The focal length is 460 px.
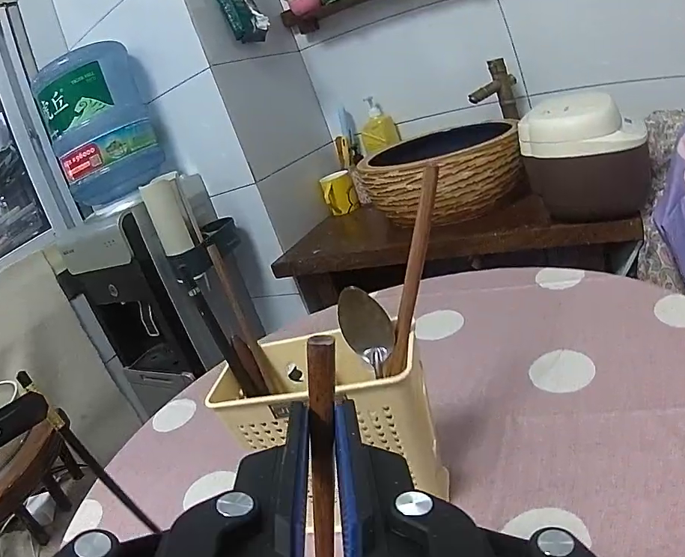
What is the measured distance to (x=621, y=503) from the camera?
26.6cm

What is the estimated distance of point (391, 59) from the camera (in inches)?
45.46

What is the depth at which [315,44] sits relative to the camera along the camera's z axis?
48.05 inches

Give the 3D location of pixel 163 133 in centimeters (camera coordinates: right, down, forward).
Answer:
(-45.9, -38.0, 108.9)

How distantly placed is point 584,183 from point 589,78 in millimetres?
517

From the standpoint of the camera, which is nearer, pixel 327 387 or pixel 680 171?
pixel 327 387

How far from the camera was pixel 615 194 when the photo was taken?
64.7 centimetres

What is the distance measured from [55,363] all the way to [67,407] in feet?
0.41

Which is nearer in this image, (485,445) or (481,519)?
(481,519)

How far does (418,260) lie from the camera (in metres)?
0.28

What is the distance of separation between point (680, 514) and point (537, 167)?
0.59 meters

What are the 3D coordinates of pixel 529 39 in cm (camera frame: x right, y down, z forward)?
(47.3, -60.1, 97.5)

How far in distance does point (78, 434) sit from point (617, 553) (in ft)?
4.06

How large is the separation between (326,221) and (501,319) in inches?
30.22

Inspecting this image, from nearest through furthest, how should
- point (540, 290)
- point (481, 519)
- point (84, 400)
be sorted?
point (481, 519) < point (540, 290) < point (84, 400)

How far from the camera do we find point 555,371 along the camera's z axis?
42.6 centimetres

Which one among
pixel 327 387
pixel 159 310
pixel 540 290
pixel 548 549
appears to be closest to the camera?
pixel 548 549

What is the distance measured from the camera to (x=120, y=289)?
3.305ft

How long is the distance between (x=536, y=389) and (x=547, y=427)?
0.06 m

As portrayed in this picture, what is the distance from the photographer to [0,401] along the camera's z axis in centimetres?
65.7

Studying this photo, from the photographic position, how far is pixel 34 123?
3.371 feet

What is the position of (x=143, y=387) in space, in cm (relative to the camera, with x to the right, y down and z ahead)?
(-55.5, 30.2, 117.6)

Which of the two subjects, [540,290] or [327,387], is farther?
[540,290]
